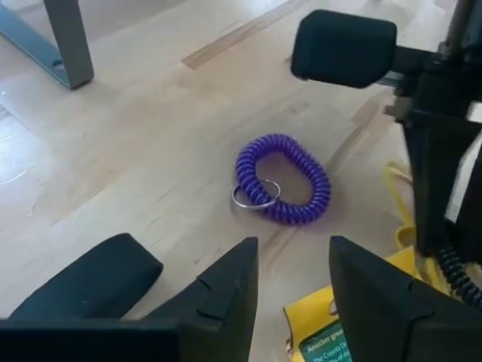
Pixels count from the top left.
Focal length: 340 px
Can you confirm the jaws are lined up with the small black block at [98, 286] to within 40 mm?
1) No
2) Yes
1
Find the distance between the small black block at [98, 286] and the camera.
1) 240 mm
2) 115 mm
2
